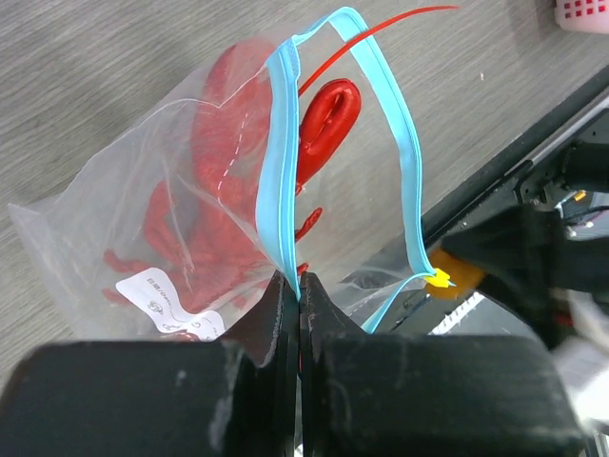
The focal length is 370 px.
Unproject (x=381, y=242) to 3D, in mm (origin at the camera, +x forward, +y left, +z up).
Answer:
(418, -85, -13)

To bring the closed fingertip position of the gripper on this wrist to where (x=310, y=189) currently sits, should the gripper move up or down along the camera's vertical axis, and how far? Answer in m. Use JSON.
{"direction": "up", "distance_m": 0.058}

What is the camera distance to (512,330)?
55.3cm

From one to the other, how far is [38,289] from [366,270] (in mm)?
308

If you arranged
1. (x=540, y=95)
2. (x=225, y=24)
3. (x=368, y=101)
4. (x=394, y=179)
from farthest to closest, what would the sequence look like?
(x=540, y=95) > (x=394, y=179) > (x=368, y=101) > (x=225, y=24)

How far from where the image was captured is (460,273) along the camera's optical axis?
343 millimetres

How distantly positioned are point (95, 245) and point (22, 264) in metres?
0.053

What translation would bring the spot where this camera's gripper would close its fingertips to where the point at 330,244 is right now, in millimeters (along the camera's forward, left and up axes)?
(243, -30, 4)

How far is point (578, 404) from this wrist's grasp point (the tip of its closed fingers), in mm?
188

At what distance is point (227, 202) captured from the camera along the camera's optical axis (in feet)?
1.039

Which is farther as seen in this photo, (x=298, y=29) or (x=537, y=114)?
(x=537, y=114)

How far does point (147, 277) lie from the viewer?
0.310 metres

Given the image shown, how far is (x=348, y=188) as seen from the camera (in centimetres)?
38.5

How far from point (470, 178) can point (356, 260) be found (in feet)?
0.592

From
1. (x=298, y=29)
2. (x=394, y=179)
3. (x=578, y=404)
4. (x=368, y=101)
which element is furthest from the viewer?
(x=394, y=179)

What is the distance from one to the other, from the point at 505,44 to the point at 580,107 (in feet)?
0.570

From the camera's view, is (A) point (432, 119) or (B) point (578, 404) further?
(A) point (432, 119)

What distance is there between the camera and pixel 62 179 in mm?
281

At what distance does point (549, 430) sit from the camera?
29mm

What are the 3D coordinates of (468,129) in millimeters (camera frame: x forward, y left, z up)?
(432, -190, 117)

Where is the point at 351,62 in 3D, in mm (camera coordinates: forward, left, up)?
(351, -44, 159)

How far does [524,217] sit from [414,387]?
0.315 m

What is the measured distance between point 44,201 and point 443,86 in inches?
15.46

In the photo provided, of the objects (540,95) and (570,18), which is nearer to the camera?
(570,18)

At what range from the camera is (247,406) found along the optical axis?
42mm

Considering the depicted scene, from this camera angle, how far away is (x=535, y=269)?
269 millimetres

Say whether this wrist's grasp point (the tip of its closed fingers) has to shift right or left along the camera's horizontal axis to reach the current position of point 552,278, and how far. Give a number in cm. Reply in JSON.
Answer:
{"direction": "right", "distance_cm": 17.9}
